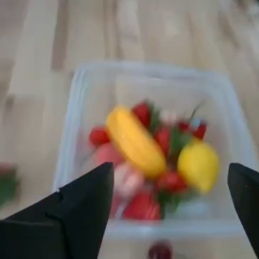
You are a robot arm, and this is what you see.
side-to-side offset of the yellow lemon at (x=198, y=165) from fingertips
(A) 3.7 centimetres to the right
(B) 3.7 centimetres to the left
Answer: A
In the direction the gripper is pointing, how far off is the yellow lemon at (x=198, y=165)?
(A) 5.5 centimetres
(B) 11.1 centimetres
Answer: B
